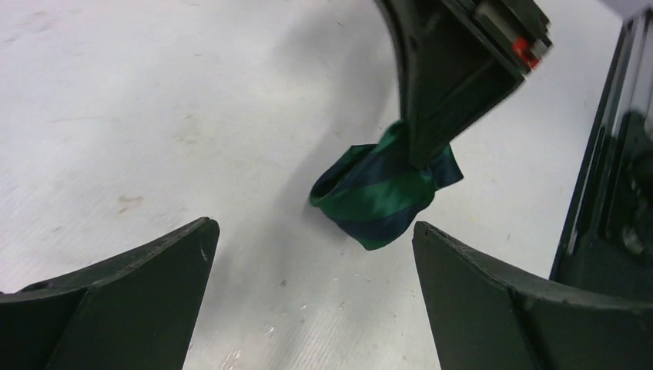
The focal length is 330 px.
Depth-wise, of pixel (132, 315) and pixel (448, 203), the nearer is pixel (132, 315).
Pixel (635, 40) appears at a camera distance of 482 mm.
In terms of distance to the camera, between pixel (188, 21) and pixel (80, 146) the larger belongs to pixel (188, 21).
